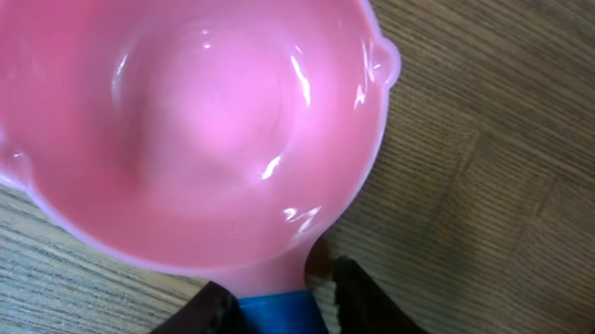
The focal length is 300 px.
range to the blue handle from gripper tips (cm): 2.1
fingertips → the pink plastic scoop (cm): 6.0
